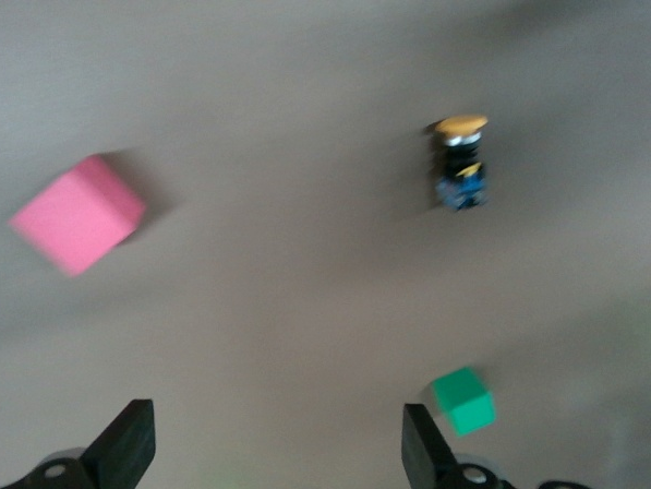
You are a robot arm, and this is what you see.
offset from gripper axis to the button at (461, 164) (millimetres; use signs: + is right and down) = [149, -134]
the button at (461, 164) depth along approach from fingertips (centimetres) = 22.5
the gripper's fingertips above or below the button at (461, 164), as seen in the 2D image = below
